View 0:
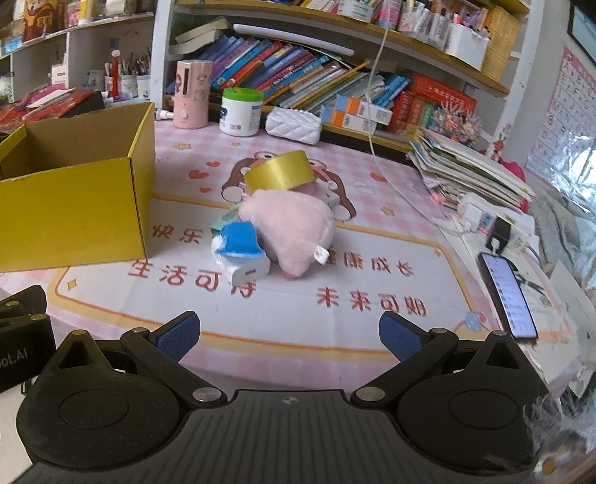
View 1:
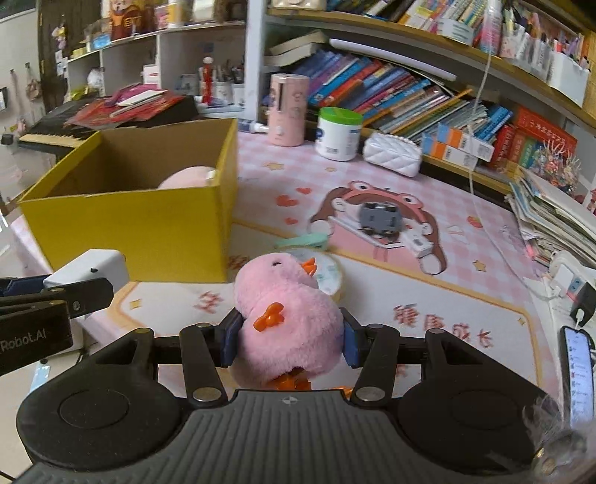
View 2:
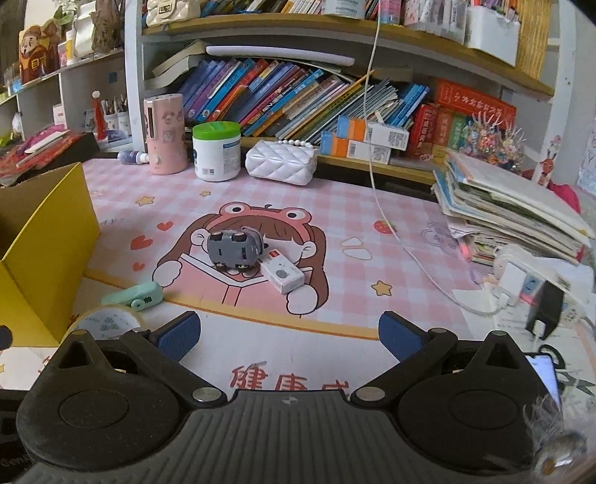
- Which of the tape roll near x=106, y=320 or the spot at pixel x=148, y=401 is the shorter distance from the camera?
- the spot at pixel x=148, y=401
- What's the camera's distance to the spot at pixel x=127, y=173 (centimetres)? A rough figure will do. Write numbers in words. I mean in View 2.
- fifty-four centimetres
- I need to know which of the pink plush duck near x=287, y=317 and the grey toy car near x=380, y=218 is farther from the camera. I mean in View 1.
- the grey toy car
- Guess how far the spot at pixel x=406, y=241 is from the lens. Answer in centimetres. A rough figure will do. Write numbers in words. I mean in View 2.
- thirty-nine centimetres
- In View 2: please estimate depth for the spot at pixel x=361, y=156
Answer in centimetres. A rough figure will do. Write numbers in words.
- fifty-four centimetres
